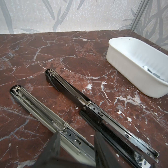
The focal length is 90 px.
**Question:** Which is nearest the camera out of the black stapler at [69, 90] and the beige stapler at [36, 107]?
(a) the beige stapler (b) the black stapler
**Answer:** (a) the beige stapler

**Question:** How far back is point [98, 68] relative to point [44, 103], as seen by the camera?
(a) 0.126 meters (b) 0.196 meters
**Answer:** (a) 0.126 meters

**Question:** How far into the scene is point [19, 88], counting from the camera?
(a) 0.072 meters (b) 0.320 meters (c) 0.195 meters (d) 0.119 meters
**Answer:** (c) 0.195 meters

**Question:** depth of point [139, 102]
(a) 0.273 meters (b) 0.561 meters
**Answer:** (a) 0.273 meters

**Question:** Is point [93, 24] located more distant from the camera compared to point [111, 58]?
(a) No (b) Yes
**Answer:** (b) Yes

**Question:** Give me the range from the camera to point [87, 74].
(a) 0.155 meters (b) 0.310 meters
**Answer:** (b) 0.310 meters

